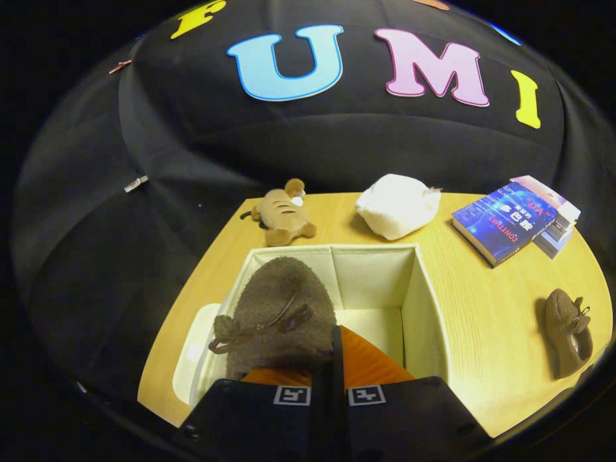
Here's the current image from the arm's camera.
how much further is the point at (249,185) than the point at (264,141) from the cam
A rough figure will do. 14 cm
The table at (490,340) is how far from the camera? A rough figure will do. 20 cm
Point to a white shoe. I can't answer that: there isn't a white shoe in the photo.
